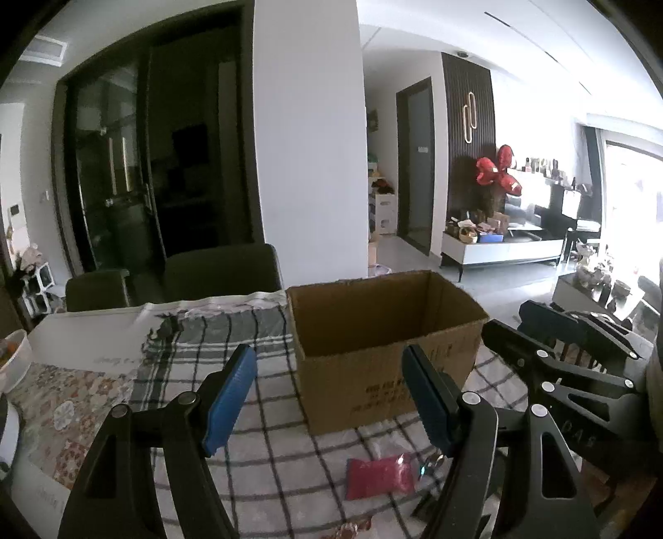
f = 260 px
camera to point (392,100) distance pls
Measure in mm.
2852 mm
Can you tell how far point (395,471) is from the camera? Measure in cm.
22.2 cm
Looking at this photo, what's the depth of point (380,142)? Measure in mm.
3558 mm
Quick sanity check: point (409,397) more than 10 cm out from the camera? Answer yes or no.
yes
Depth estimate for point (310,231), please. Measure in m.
1.397 m
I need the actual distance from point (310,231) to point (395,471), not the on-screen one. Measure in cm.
128.5 cm
